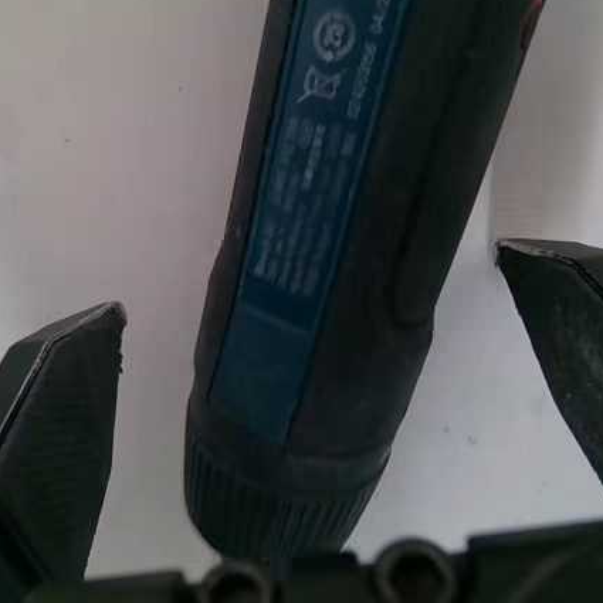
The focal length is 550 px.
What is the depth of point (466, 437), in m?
0.09
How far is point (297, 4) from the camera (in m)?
0.07
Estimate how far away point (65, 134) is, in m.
0.11
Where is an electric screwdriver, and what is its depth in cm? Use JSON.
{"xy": [400, 27], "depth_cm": 6.9}
